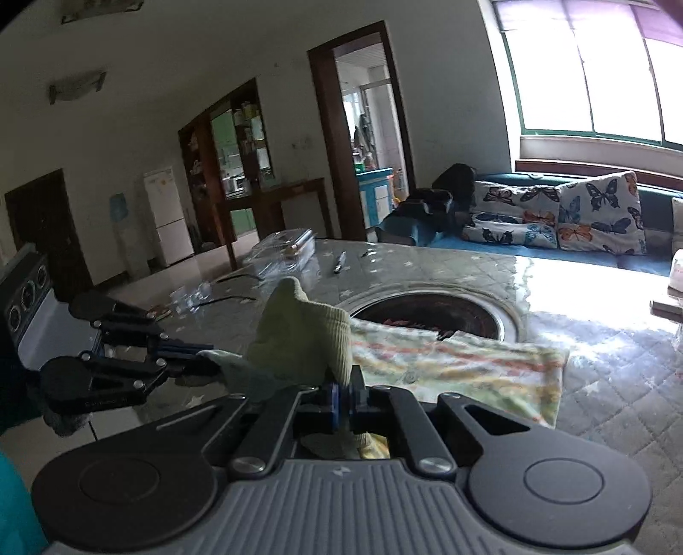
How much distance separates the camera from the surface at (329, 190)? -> 2.93 meters.
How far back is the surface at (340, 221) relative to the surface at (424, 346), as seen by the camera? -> 2.62 meters.
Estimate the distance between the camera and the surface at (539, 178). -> 1.63 meters.
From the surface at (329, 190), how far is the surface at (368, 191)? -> 0.73 meters.
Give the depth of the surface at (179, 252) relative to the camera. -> 4.32 meters.
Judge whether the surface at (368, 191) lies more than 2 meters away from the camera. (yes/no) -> Yes.
